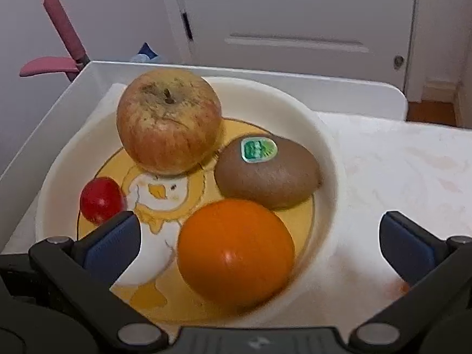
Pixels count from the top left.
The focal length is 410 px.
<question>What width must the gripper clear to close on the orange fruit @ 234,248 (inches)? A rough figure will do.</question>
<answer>2 inches.</answer>
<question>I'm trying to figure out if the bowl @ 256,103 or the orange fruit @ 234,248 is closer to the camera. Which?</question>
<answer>The orange fruit.</answer>
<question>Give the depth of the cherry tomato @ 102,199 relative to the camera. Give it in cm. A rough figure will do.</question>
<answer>24 centimeters.</answer>
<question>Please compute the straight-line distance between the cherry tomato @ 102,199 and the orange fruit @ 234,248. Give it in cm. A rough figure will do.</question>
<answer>11 centimeters.</answer>
